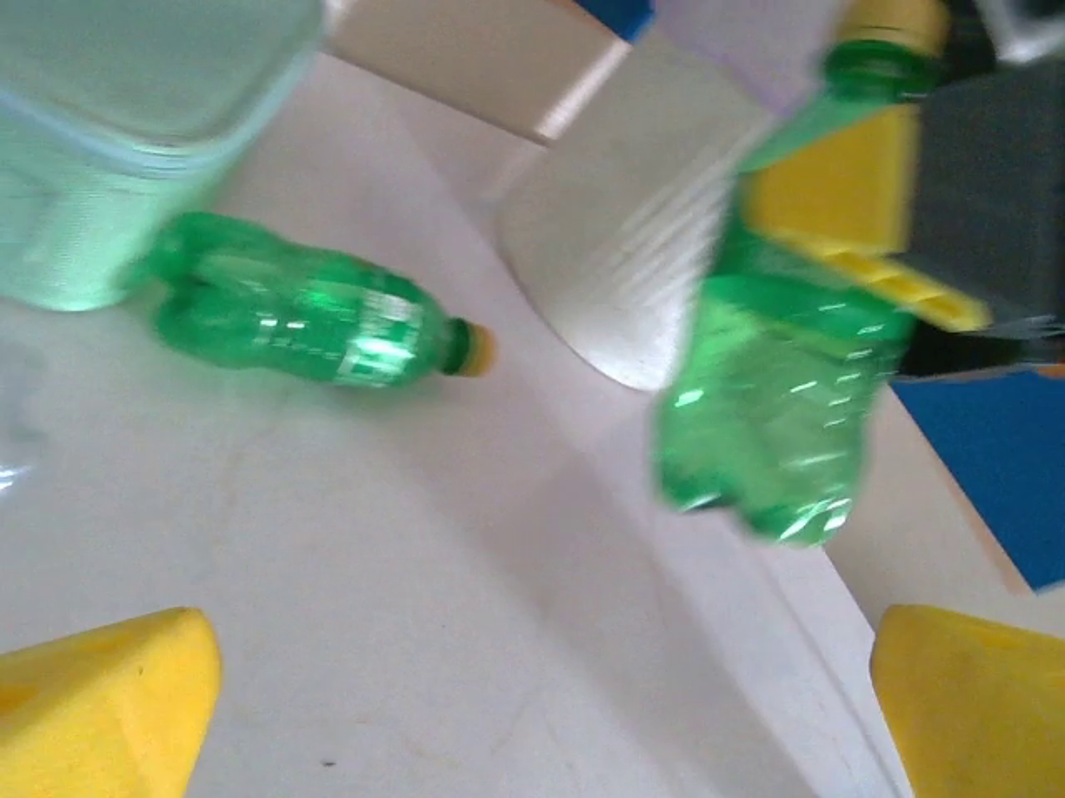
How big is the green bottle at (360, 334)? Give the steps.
Physical size ~ 16.5 cm
Edge pixels: (140, 264), (481, 373)
Size in pixels = sqrt((481 - 140)**2 + (373 - 264)**2) = 358 px
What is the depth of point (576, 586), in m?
0.363
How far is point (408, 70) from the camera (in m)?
0.593
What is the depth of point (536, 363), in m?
0.463
